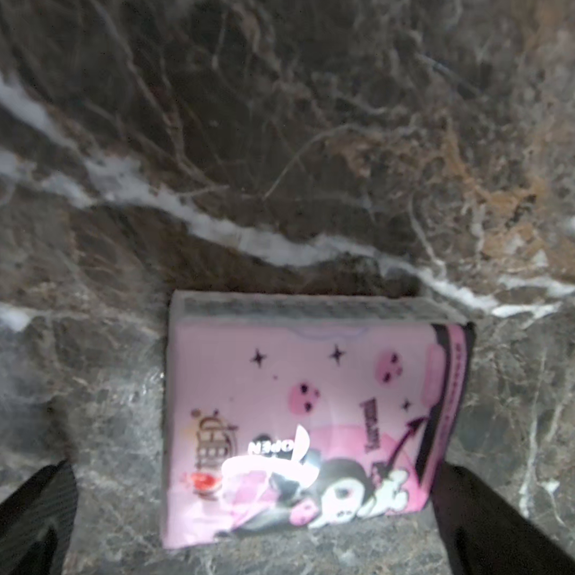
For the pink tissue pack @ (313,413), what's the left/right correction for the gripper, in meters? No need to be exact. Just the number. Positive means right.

+0.01

